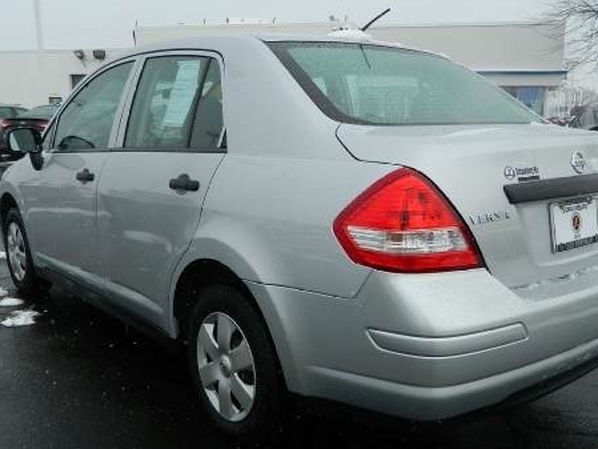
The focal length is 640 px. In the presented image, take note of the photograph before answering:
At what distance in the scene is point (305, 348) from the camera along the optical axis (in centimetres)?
214

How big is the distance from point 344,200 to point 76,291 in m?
2.33

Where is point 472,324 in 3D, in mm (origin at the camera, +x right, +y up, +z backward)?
(514, -297, -1875)

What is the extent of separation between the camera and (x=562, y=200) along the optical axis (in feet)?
7.28

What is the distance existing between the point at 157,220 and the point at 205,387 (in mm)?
740

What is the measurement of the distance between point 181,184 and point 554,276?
1.49 metres

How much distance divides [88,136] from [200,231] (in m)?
1.52

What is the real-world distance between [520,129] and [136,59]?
1993mm

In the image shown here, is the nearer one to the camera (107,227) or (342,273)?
(342,273)

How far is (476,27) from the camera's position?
1106 inches

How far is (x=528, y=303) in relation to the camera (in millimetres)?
2014

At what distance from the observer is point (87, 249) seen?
350cm

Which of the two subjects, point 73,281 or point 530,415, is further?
point 73,281

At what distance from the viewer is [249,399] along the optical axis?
8.08ft

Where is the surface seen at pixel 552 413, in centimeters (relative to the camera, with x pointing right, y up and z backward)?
(115, -86, -285)

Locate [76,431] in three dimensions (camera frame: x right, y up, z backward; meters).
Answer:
(-0.94, -0.88, -2.78)

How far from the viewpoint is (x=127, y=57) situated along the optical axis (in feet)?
11.4

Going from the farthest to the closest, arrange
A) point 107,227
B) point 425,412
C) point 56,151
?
point 56,151
point 107,227
point 425,412

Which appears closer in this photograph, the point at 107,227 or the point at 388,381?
the point at 388,381

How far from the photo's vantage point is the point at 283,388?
233cm

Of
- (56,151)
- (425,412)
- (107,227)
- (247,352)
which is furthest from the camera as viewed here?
(56,151)

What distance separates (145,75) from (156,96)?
17cm

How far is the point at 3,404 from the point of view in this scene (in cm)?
306
